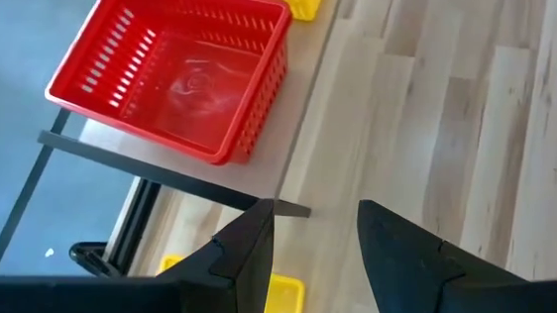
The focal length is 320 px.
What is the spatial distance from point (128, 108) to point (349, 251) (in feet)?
0.869

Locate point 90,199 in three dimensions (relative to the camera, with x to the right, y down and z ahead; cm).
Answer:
(-87.2, 20.1, 152.0)

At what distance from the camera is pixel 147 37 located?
0.947ft

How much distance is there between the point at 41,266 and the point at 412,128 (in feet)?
5.748

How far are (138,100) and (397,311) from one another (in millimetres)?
275

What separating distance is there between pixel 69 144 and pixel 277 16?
189 mm

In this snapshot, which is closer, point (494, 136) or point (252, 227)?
point (252, 227)

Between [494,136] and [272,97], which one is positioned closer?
[272,97]

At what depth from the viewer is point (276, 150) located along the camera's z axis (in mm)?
247

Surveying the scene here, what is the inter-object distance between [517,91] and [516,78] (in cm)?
1.7

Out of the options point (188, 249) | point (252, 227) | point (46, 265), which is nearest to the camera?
point (252, 227)

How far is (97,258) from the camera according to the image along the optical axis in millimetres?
408

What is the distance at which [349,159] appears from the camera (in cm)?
38.0

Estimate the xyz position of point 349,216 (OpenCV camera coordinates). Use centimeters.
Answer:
(8.1, 6.8, 36.2)

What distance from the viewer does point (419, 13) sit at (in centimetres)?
41.0

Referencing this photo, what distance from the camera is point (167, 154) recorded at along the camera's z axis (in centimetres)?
26.5

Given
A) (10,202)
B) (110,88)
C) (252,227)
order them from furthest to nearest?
(10,202), (110,88), (252,227)

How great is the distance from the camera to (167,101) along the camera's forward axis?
28.1cm

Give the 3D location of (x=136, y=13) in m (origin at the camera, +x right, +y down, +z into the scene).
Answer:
(-0.119, -0.120, 0.273)

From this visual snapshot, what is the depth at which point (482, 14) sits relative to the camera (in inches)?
15.25

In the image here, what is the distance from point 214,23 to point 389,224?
231 millimetres

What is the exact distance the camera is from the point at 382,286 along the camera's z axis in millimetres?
84

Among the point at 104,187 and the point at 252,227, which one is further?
the point at 104,187
